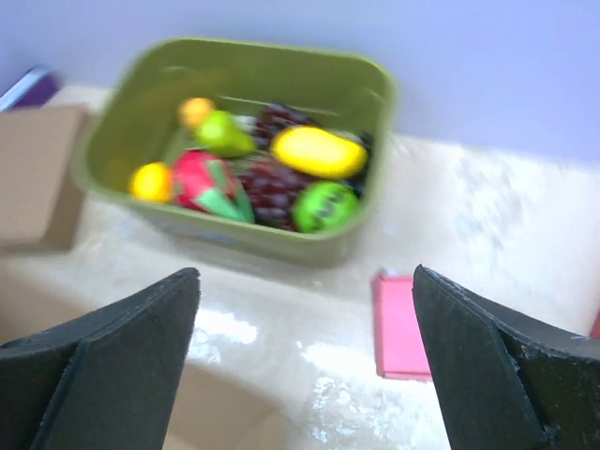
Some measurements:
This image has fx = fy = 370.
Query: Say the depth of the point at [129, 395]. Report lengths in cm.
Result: 9.2 centimeters.
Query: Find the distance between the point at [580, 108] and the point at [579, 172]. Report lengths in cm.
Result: 11.6 centimeters.
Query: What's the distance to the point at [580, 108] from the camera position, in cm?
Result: 48.9 centimeters.
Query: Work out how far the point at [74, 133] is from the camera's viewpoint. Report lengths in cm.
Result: 62.7 centimeters.
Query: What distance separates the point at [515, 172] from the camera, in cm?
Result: 57.1 centimeters.
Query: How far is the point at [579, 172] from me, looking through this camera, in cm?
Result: 56.1 centimeters.
